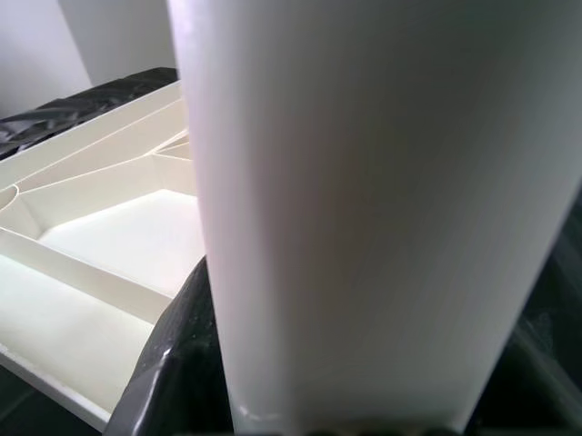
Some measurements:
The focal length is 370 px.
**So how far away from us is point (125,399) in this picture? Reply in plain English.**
The range from the camera to point (125,399) is 2.3 inches.

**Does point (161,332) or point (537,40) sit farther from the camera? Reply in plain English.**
Between point (161,332) and point (537,40), the object deeper in the scene is point (161,332).

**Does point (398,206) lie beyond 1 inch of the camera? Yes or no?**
Yes

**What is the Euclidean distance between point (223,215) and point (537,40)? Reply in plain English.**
The distance of point (223,215) from point (537,40) is about 1.7 inches.

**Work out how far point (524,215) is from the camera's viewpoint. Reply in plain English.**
Relative to the camera, point (524,215) sits at a depth of 1.9 inches.

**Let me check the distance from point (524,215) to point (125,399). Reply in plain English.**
The estimated distance from point (125,399) to point (524,215) is 2.5 inches.

